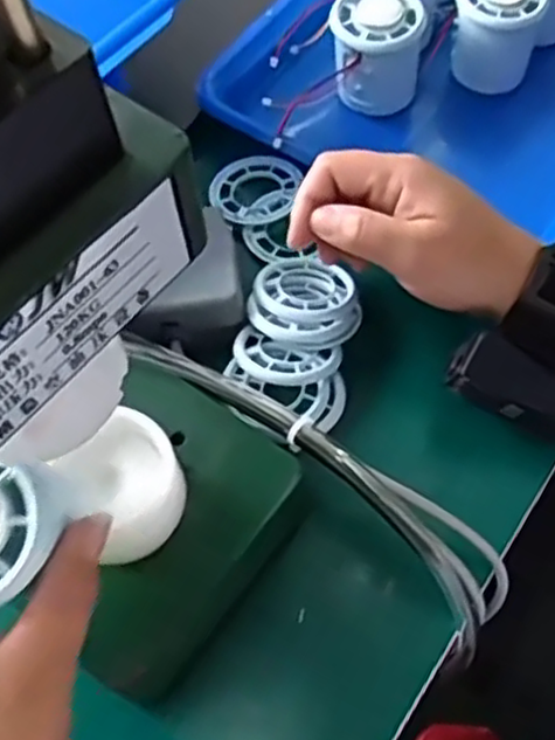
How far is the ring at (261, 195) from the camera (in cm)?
46.9
